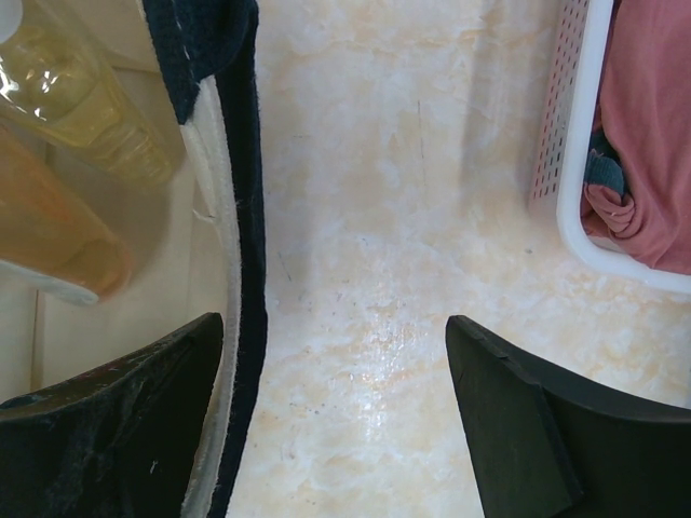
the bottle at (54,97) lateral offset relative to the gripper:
Left by 12.2 centimetres.
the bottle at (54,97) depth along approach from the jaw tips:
9.2 centimetres.
